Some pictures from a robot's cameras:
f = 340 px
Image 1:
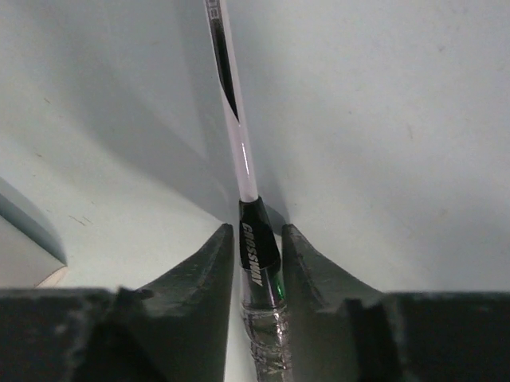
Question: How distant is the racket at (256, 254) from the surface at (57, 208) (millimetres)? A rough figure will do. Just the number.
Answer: 115

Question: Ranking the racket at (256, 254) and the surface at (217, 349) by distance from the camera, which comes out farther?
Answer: racket at (256, 254)

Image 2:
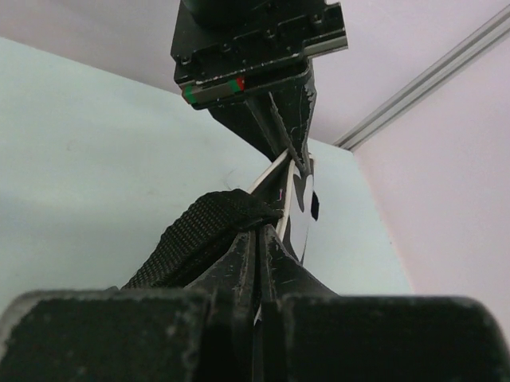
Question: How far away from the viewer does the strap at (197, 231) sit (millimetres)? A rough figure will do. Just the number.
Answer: 131

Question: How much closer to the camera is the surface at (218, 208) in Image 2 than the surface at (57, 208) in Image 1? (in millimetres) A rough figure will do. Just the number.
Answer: 43

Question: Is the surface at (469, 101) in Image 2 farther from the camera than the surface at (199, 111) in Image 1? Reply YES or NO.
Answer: YES

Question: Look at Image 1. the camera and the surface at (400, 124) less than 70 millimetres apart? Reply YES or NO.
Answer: NO

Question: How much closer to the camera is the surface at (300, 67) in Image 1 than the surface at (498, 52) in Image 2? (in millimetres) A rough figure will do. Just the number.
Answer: 444

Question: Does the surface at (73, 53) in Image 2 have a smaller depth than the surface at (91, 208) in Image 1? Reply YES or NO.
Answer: NO

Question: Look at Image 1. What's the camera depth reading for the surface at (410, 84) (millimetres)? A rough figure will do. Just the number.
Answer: 112

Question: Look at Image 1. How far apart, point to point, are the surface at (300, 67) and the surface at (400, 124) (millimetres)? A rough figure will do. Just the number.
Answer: 40

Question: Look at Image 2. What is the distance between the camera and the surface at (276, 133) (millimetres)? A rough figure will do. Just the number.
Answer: 183

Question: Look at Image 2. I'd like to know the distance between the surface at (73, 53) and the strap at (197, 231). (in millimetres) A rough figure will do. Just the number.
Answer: 441

